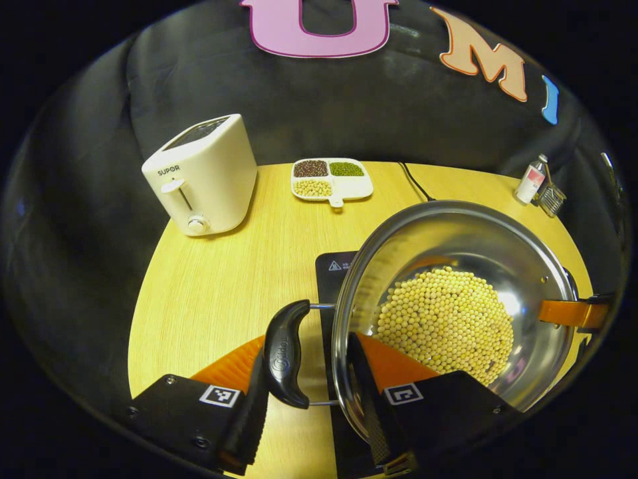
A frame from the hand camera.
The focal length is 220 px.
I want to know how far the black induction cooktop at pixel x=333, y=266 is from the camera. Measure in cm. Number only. 23.8
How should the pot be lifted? By its handles, keeping it level
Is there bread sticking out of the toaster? No, none is visible.
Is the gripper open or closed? The gripper is open, with its fingers on either side of a black handle.
